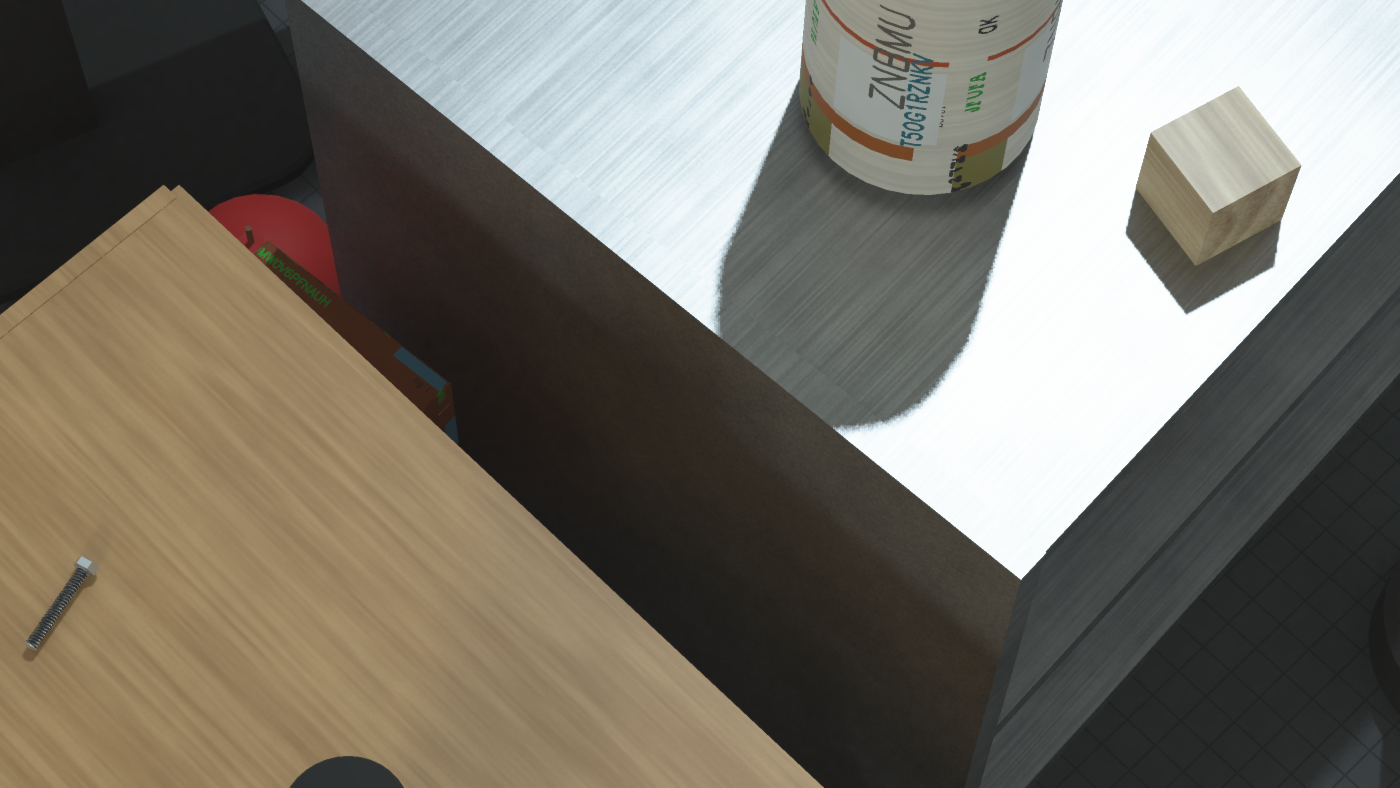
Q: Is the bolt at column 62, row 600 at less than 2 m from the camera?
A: Yes.
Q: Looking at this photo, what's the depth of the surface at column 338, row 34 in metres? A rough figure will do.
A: 0.95 m.
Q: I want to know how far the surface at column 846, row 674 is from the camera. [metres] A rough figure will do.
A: 1.03 m.
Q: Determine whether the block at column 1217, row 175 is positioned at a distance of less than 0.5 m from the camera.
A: No.
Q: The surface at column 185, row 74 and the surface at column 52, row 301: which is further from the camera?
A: The surface at column 185, row 74.
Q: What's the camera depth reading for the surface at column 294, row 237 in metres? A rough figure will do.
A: 1.18 m.
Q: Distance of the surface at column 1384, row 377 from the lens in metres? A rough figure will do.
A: 1.22 m.
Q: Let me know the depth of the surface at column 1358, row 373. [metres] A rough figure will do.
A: 1.22 m.
